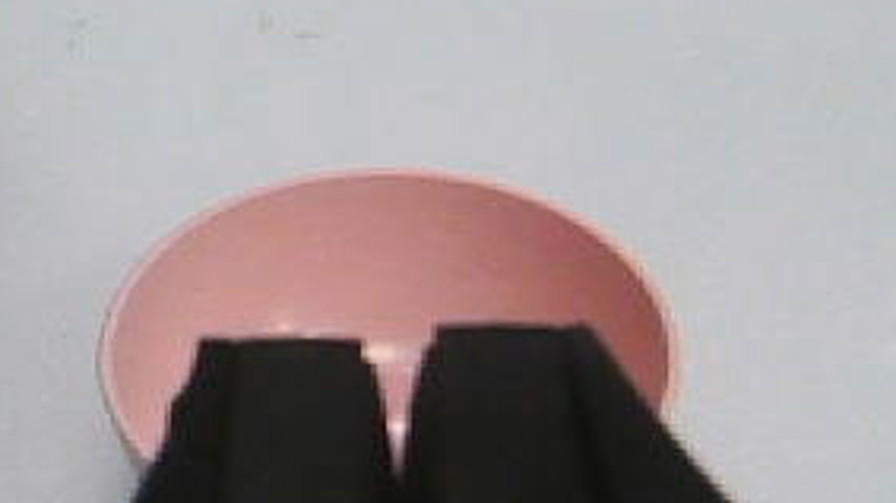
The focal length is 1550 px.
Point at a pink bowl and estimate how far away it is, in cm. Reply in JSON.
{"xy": [381, 257], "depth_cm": 42.8}
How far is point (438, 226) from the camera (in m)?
0.430
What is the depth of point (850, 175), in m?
0.535
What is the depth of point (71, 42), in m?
0.610
